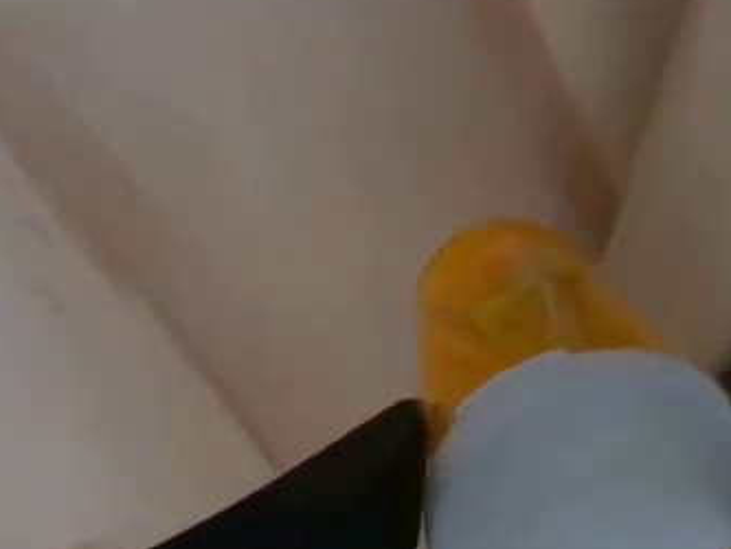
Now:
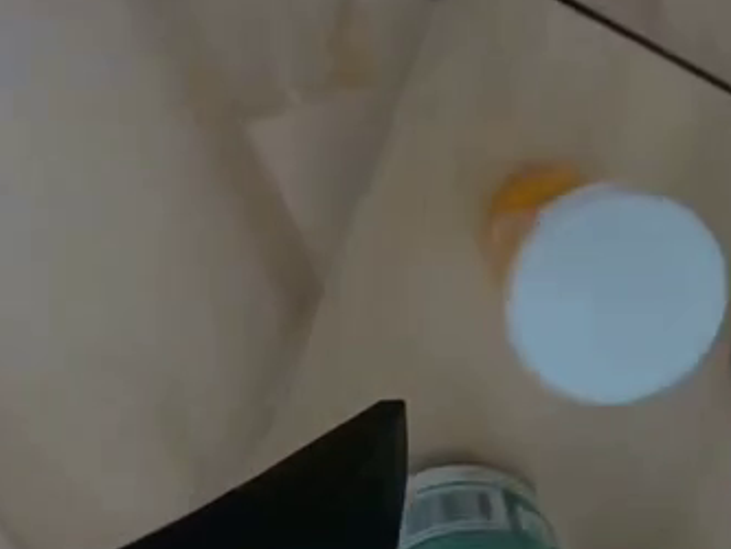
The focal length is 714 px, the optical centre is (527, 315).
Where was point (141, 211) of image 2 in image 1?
[418, 120]
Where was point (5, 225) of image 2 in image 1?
[280, 153]
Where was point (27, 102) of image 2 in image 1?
[295, 7]
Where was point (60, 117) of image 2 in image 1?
[329, 20]
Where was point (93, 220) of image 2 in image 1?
[368, 136]
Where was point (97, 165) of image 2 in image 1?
[370, 71]
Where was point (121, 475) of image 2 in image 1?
hidden
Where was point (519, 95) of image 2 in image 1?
out of view
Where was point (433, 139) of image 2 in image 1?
out of view
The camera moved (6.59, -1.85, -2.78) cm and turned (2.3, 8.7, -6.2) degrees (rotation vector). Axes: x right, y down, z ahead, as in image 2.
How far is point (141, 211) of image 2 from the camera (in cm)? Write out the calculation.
In image 1: (418, 120)
Lens distortion: small
Corrected for the turn = (418, 120) rotated by (-2.3, -8.7, 6.2) degrees = (327, 128)
Shift in x = 327 − 141 = 186 px
Pixels from centre = 327 − 527 = -200 px
Depth = (focal length × move right − pixels from centre × move ahead) ÷ shift = (714 × 6.59 − (-200) × (-2.78)) ÷ 186 = (4705.26 − 556) ÷ 186 = 4149.26 ÷ 186 = 22.3 cm
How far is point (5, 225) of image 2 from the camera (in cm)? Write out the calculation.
In image 1: (280, 153)
Lens distortion: small
Corrected for the turn = (280, 153) rotated by (-2.3, -8.7, 6.2) degrees = (173, 140)
Shift in x = 173 − 5 = 168 px
Pixels from centre = 173 − 527 = -354 px
Depth = (focal length × move right − pixels from centre × move ahead) ÷ shift = (714 × 6.59 − (-354) × (-2.78)) ÷ 168 = (4705.26 − 984.12) ÷ 168 = 3721.14 ÷ 168 = 22.1 cm
